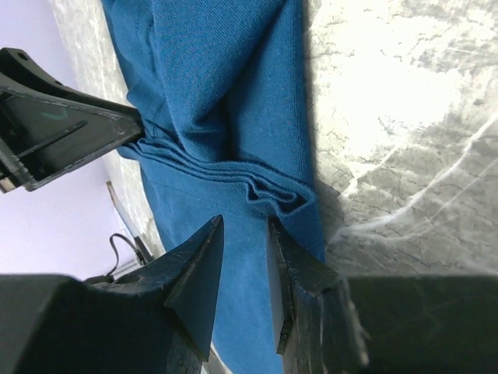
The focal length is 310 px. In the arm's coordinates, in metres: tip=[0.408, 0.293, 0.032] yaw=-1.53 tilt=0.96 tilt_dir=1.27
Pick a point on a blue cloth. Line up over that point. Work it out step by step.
Blue cloth: at (212, 68)
Where the gripper would land: (250, 220)
Error right in the image ≈ -0.007 m
Error up in the image ≈ 0.072 m
Image right, in the arm's axes = (cos(yaw), sin(yaw)) = (cos(-1.53), sin(-1.53)) = (0.041, -0.999)
Image up, in the arm's axes = (-sin(yaw), cos(yaw)) = (0.999, 0.041)
Move = error right × image right + error up × image up = -0.007 × (0.041, -0.999) + 0.072 × (0.999, 0.041) = (0.072, 0.010) m
Goal = tip + move = (0.408, 0.293) + (0.072, 0.010) = (0.480, 0.303) m
Distance to move = √(0.072² + 0.010²) = 0.073 m
Already lined up (within 0.02 m)? 0.073 ≥ 0.02, so no
